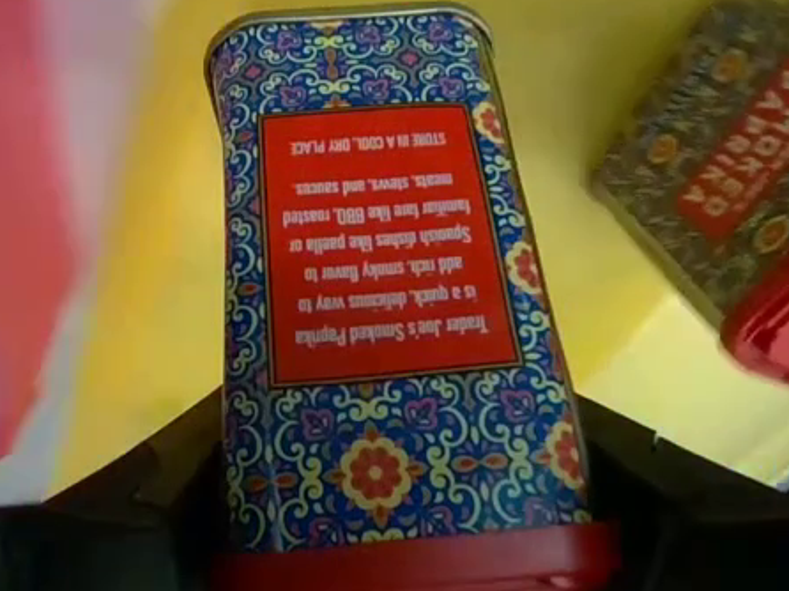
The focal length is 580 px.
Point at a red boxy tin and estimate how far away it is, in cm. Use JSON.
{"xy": [407, 476], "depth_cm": 6.8}
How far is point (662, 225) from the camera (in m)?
0.140
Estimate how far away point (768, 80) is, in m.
0.123
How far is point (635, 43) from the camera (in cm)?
16.3
